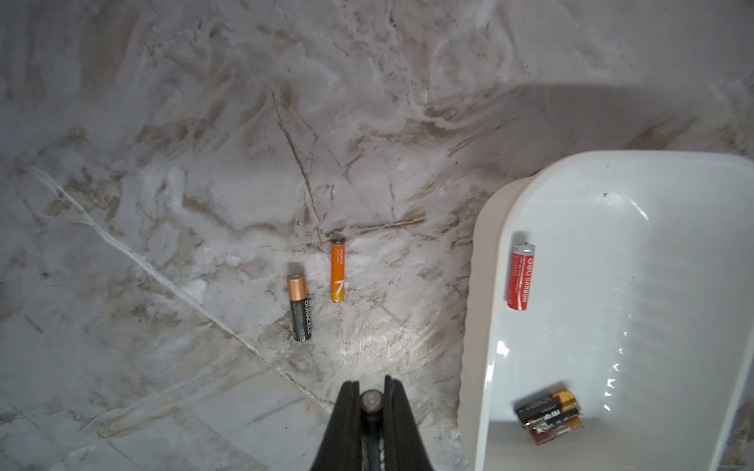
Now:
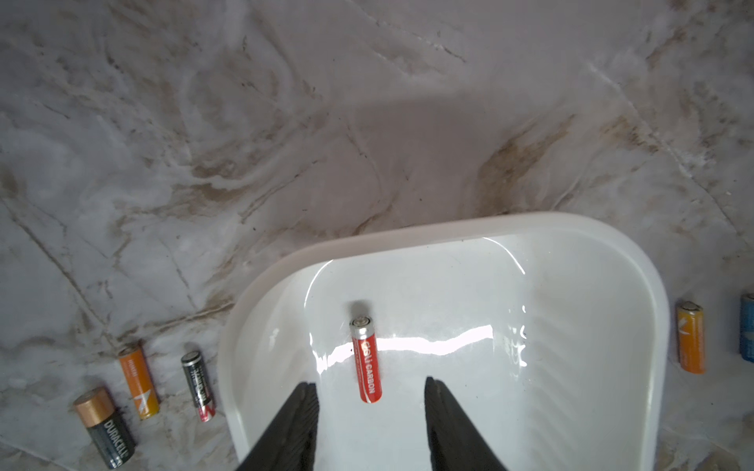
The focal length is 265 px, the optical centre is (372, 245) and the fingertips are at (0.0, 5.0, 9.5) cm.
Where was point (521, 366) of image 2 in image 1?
[626, 302]
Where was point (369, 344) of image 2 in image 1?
[531, 261]
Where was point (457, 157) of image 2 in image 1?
[612, 134]
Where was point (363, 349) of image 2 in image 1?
[527, 264]
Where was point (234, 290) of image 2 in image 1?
[428, 208]
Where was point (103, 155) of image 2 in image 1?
[363, 87]
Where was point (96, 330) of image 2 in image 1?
[312, 224]
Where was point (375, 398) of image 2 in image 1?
[524, 307]
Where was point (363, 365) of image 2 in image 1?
[524, 277]
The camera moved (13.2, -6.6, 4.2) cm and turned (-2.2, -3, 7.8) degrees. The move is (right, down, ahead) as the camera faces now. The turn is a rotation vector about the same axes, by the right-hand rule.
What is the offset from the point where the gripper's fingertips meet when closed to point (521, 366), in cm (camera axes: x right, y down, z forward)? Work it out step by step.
In image 1: (626, 302)
Lens distortion: small
Corrected for the turn = (626, 302) rotated by (2.2, 3, -7.8) degrees = (658, 257)
Disparity in x = 658 - 521 = 137 px
Pixels from centre = 658 - 372 = 286 px
Depth = (focal length * move right - pixels from centre * move ahead) / disparity = (265 * 13.2 - 286 * 4.2) / 137 = (3498 - 1201.2) / 137 = 2296.8 / 137 = 16.8 cm
Right of the camera ~ 9.5 cm
Down from the camera ~ 7.2 cm
From the fingertips = (right, down, depth) - fingertips = (9.5, 7.2, 16.8) - (0.0, 5.0, 9.5) = (9.5, 2.2, 7.3) cm
Would closing now pinch that exact spot? no
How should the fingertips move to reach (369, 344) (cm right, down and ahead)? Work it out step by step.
In image 1: (531, 261)
Lens distortion: small
Corrected for the turn = (531, 261) rotated by (2.2, 3, -7.8) degrees = (550, 228)
Disparity in x = 550 - 369 = 181 px
Pixels from centre = 550 - 372 = 178 px
Depth = (focal length * move right - pixels from centre * move ahead) / disparity = (265 * 13.2 - 178 * 4.2) / 181 = (3498 - 747.6) / 181 = 2750.4 / 181 = 15.2 cm
Right of the camera ~ -0.2 cm
Down from the camera ~ 5.3 cm
From the fingertips = (right, down, depth) - fingertips = (-0.2, 5.3, 15.2) - (0.0, 5.0, 9.5) = (-0.2, 0.3, 5.7) cm
Would closing now pinch that exact spot? no
